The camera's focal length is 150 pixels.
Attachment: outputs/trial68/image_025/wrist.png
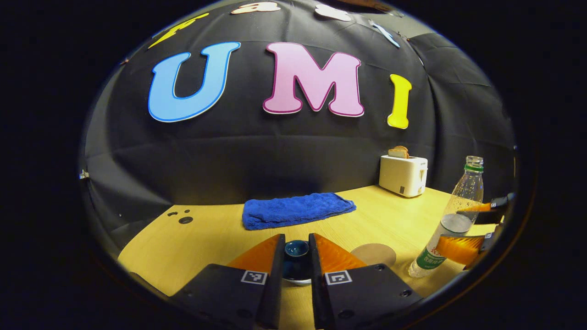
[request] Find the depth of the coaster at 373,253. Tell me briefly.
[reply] Maybe 8.1 inches.
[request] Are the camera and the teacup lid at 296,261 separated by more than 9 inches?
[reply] no
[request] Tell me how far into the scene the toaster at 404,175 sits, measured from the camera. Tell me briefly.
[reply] I'd say 16.4 inches.
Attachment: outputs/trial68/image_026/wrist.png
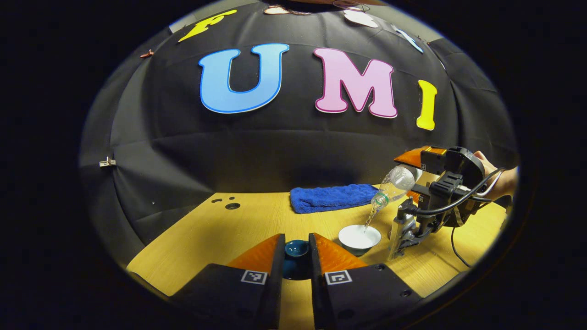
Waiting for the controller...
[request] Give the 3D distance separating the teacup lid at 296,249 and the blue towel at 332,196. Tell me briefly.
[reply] Best guess: 14.5 inches.
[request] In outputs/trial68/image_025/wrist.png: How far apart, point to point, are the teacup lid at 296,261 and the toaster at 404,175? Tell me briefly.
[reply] About 20.0 inches, straight-line.
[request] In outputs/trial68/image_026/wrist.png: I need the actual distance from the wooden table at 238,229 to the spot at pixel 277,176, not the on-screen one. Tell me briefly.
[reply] Estimated: 10.2 inches.
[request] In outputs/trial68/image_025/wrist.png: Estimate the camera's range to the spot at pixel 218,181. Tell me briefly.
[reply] It's 16.6 inches away.
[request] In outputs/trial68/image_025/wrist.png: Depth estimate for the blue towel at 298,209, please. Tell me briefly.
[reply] That's 16.3 inches.
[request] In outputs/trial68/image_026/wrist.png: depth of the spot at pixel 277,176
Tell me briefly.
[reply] The depth is 20.6 inches.
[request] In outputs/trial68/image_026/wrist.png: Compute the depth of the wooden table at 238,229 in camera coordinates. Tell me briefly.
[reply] Roughly 12.7 inches.
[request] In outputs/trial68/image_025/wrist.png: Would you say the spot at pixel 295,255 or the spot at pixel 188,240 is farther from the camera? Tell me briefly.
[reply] The spot at pixel 188,240 is further away.
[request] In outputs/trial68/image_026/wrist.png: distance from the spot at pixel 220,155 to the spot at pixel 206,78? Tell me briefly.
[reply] Close to 12.5 inches.
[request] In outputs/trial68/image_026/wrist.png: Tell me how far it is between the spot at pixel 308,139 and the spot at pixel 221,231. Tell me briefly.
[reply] About 15.8 inches, straight-line.
